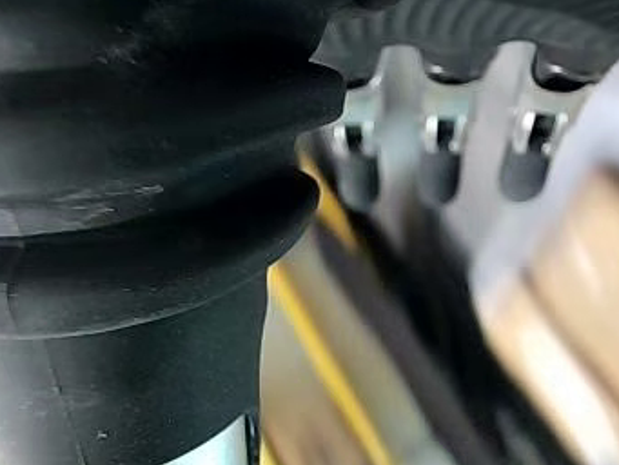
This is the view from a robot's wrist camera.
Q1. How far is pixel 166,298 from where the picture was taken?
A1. It's 2.5 inches away.

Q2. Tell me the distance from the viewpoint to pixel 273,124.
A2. Looks like 2.5 inches.

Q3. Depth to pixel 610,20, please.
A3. About 3.7 inches.

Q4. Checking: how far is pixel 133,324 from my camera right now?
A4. Roughly 2.6 inches from the viewpoint.

